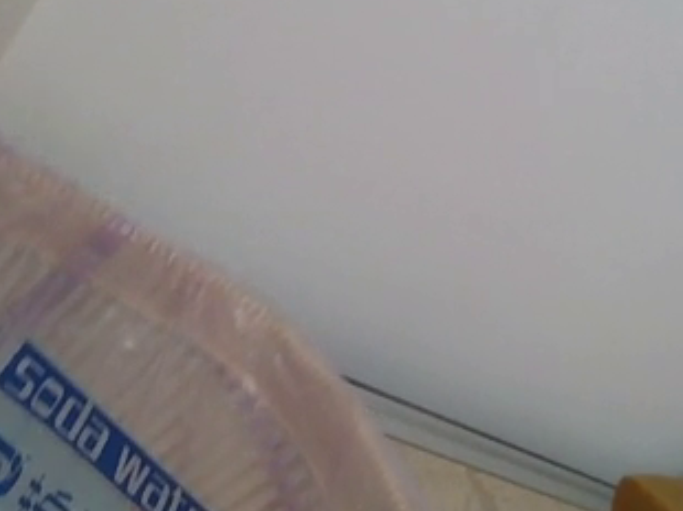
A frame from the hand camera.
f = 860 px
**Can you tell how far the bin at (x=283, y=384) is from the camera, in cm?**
About 24.9 cm.

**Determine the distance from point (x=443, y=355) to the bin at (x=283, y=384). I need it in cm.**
About 60.2 cm.

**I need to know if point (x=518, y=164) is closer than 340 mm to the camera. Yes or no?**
No.

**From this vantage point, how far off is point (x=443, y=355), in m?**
About 0.838 m.

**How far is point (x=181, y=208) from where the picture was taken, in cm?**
About 66.3 cm.

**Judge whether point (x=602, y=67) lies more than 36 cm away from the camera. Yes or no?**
Yes.

